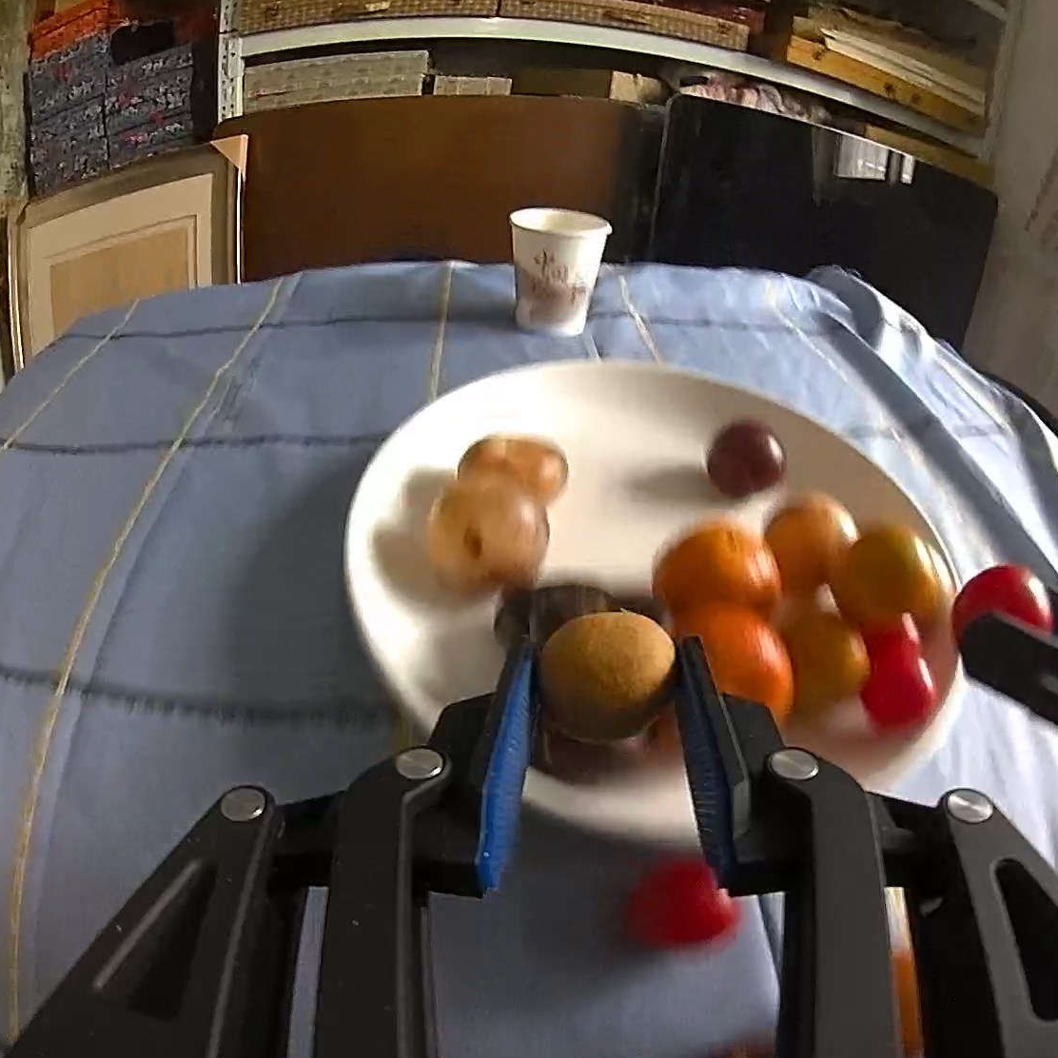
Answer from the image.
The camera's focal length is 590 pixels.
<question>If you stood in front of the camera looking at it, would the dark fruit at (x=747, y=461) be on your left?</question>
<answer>yes</answer>
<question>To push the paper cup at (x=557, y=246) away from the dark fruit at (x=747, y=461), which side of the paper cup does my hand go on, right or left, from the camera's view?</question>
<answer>right</answer>
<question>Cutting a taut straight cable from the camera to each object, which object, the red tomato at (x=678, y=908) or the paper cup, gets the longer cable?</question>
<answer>the paper cup</answer>
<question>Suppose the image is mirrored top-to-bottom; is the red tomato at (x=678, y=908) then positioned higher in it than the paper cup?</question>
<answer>yes</answer>
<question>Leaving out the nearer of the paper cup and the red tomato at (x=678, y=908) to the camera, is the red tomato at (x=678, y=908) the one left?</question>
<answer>no</answer>
